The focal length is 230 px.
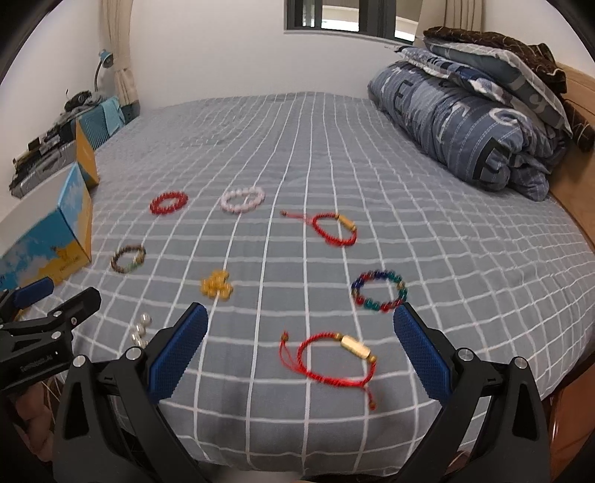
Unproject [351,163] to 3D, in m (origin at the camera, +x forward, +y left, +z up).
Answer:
(0.523, -0.116, 0.191)

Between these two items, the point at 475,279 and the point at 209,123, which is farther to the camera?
the point at 209,123

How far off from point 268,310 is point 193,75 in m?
1.380

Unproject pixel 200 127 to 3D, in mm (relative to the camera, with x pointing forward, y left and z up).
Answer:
(801, 428, 477)

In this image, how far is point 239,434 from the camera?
0.132 meters

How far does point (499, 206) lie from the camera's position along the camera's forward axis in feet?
1.274

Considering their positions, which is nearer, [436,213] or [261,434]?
[261,434]

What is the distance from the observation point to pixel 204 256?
27.9 cm

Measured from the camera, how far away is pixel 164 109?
995mm

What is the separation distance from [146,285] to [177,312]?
7.1 cm

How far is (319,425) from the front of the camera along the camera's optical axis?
141 millimetres

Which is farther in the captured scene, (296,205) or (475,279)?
(296,205)

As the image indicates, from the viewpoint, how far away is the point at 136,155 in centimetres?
62.8

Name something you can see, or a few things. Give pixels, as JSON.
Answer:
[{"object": "multicolour bead bracelet", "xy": [379, 291]}]

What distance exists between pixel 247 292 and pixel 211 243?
99mm

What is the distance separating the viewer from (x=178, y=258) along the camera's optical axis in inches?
10.79

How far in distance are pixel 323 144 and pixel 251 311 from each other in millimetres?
560

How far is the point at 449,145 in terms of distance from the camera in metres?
0.487
